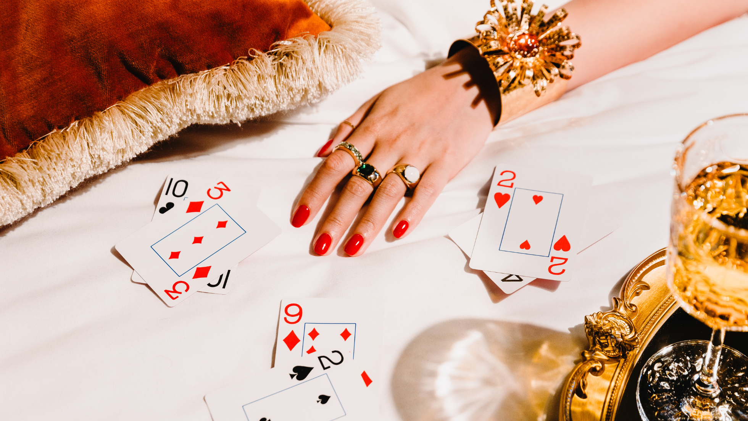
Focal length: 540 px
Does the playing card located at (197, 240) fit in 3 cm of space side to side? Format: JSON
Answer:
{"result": false}
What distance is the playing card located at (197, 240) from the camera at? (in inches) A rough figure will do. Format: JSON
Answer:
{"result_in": 14}
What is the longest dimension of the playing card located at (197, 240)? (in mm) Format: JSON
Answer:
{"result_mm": 88}
